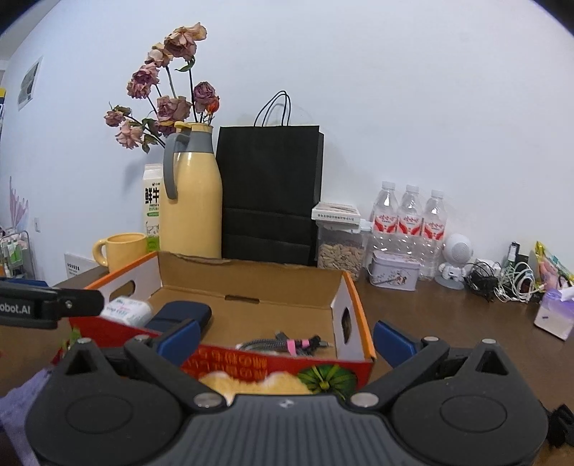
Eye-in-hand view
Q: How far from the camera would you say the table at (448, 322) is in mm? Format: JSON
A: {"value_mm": 403}
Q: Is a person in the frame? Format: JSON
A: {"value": false}
